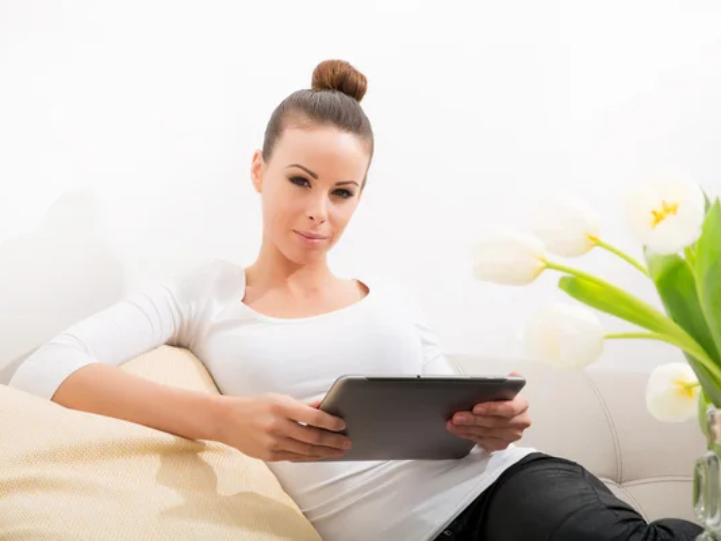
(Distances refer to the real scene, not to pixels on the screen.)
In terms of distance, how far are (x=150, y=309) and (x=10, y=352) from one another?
261mm

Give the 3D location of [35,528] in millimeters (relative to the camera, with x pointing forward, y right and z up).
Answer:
(962, -338, -269)

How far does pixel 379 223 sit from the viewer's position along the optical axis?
1.97 metres

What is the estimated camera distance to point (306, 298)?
5.04 ft

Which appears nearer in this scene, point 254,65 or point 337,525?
point 337,525

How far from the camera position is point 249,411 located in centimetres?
117

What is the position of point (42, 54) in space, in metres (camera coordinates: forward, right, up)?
(1.61, -0.56, 0.38)

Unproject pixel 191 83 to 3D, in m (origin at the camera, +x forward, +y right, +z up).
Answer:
(1.78, -0.33, 0.36)

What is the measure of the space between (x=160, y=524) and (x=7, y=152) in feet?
2.68

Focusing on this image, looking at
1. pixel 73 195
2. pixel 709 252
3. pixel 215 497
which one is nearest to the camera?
pixel 709 252

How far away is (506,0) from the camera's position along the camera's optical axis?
2.12 m

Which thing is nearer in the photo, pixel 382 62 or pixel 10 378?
pixel 10 378

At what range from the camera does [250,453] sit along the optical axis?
3.89ft

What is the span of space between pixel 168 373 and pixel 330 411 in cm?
35

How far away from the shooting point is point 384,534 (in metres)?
1.26

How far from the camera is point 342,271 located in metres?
1.91

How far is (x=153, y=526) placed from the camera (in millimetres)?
1021

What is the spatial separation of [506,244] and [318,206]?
801 mm

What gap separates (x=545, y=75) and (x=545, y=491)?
1.22 meters

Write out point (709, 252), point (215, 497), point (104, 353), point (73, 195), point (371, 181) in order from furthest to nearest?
1. point (371, 181)
2. point (73, 195)
3. point (104, 353)
4. point (215, 497)
5. point (709, 252)

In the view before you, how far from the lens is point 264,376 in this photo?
55.3 inches

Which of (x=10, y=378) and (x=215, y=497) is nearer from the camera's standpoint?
(x=215, y=497)

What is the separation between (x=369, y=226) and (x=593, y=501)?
3.10 ft
